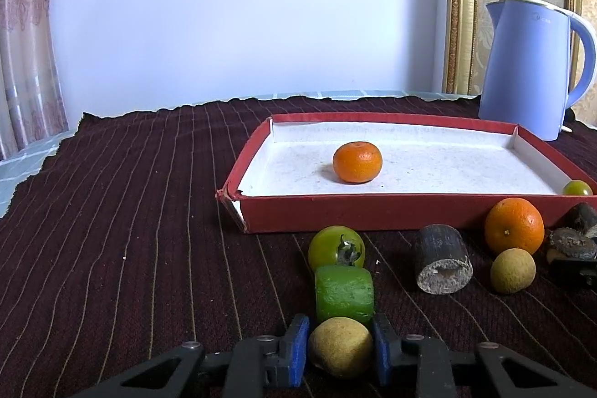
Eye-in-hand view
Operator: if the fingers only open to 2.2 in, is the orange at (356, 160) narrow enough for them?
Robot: yes
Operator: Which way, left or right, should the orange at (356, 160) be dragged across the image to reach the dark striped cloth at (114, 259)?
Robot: left
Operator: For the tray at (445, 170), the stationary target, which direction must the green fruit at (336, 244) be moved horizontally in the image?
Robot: right
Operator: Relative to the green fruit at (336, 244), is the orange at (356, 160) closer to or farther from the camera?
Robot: farther
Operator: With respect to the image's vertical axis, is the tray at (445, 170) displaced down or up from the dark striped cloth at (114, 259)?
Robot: up
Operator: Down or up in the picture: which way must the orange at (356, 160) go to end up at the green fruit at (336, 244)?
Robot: down
